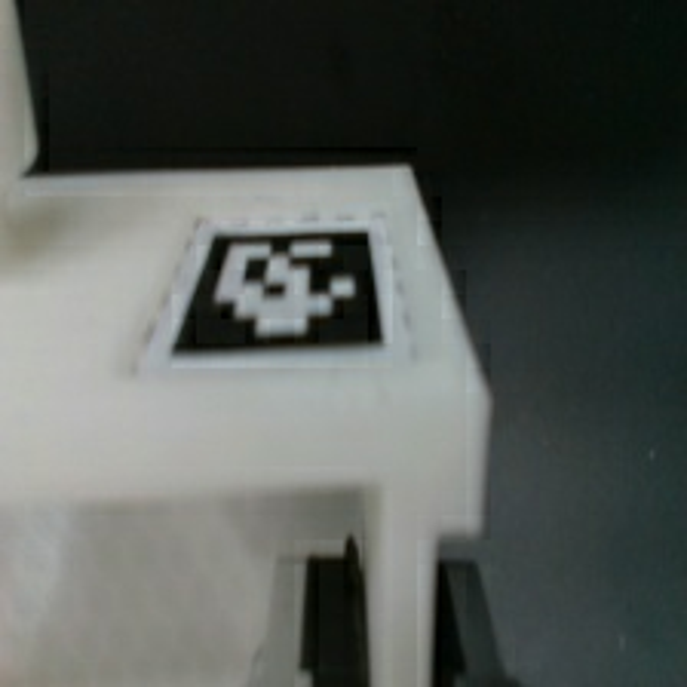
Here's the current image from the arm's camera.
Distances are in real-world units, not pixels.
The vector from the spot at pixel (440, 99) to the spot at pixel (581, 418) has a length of 2 inches.
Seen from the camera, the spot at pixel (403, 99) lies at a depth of 3 inches.
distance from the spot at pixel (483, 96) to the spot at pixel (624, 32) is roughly 1 inch
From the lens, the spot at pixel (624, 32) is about 3 inches away.
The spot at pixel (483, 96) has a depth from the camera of 3 inches.
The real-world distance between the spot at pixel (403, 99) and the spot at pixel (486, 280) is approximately 1 inch.
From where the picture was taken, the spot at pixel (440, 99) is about 3 inches away.
